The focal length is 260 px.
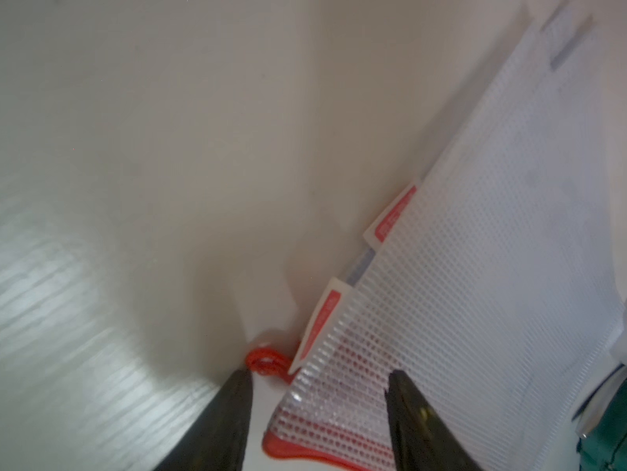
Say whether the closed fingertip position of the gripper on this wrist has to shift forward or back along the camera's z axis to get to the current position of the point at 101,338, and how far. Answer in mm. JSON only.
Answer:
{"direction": "back", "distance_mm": 20}

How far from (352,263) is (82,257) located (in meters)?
0.081

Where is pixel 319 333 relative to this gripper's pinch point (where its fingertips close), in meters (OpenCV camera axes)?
(0.000, -0.017, 0.000)

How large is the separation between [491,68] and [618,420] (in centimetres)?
34.2

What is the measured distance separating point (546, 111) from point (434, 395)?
0.450 feet

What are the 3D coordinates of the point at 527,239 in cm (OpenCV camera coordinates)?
(11.0, 0.2, 13.3)

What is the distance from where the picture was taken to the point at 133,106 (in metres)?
0.064

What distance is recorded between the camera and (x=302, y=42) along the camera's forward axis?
0.074 metres

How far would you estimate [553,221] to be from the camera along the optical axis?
13.9cm

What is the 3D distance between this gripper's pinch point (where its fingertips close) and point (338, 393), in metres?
0.014

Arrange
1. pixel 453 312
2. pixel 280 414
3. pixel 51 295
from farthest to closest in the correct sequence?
1. pixel 453 312
2. pixel 280 414
3. pixel 51 295

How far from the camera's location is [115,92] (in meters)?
0.062

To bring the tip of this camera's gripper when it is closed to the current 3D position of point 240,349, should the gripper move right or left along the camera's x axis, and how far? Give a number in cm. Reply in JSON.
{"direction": "left", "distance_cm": 2.8}

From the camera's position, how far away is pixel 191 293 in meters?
0.082

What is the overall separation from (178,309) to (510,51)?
0.491ft

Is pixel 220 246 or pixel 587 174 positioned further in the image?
pixel 587 174

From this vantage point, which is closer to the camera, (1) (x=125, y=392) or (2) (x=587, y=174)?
(1) (x=125, y=392)

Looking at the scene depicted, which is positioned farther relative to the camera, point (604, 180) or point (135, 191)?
point (604, 180)

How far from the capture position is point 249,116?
7.4cm

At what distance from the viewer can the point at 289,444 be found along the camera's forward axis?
95 millimetres

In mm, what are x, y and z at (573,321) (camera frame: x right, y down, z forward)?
(185, 57, 182)

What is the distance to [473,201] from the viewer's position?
113 mm

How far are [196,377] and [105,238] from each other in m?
0.051

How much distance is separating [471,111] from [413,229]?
1.91 inches

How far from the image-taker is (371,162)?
92 millimetres

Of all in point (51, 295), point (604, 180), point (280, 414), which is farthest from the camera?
point (604, 180)

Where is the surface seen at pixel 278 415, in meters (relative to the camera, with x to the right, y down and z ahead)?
(-0.012, 0.059, 0.092)
